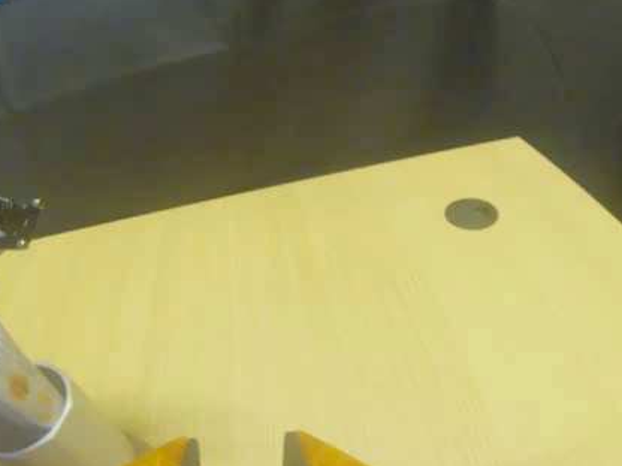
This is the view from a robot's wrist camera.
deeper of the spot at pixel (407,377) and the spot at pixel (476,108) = the spot at pixel (476,108)
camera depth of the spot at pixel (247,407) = 0.32 m
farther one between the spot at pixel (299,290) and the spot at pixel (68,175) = the spot at pixel (68,175)
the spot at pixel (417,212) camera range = 0.49 m
